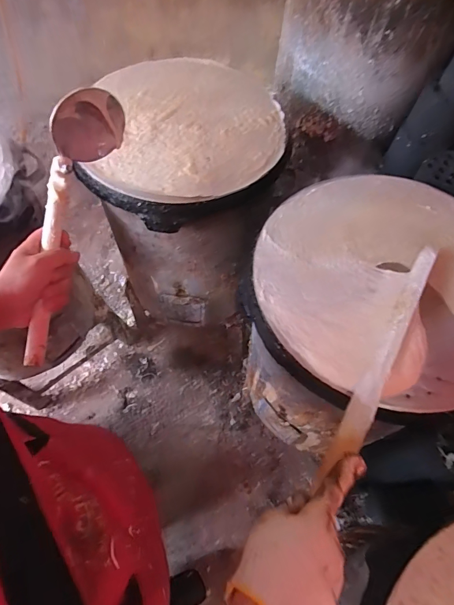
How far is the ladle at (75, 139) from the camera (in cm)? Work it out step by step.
Endpoints: (72, 92), (42, 364)
Actual span ≈ 33.1 cm
Span in pixels = √((72 - 42)² + (364 - 92)²) = 274 px
Focal length ≈ 370 px
Distance from the camera = focal length × actual span / span in pixels = 370 × 33.1 / 274 = 44.7 cm
